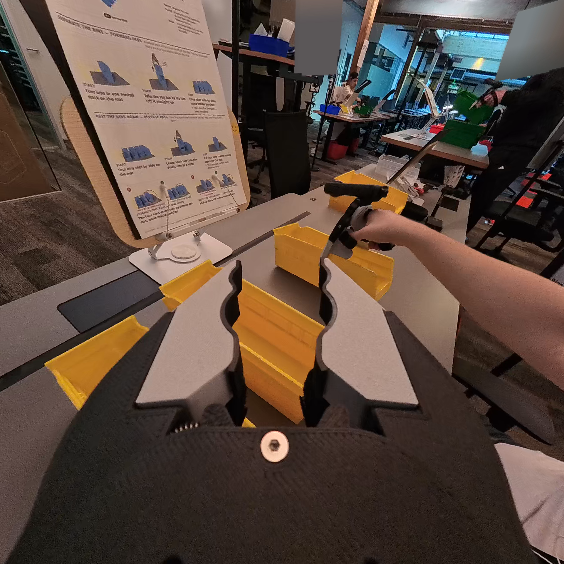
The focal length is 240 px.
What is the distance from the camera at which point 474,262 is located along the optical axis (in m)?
0.359

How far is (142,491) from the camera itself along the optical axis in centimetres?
4.4

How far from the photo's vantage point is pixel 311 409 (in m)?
0.333

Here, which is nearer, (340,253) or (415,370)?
(415,370)

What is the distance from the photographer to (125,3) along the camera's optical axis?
1.154ft

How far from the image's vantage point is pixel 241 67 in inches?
173.82

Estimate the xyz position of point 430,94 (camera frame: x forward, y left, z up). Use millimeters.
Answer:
(1795, -1124, 1420)

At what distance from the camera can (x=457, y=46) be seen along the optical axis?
488.2 centimetres

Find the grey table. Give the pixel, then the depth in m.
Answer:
(421,308), 0.629 m

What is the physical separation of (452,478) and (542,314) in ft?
1.304

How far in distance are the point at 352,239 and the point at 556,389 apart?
1.890 metres

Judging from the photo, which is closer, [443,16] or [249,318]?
[249,318]

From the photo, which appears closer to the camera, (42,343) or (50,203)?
(42,343)

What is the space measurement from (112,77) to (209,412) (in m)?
0.505

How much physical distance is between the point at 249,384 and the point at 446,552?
380mm

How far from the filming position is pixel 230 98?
4.119 m

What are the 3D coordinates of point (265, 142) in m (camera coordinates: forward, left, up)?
(1.090, 0.074, 0.645)

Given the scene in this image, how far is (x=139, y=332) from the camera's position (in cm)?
35.7
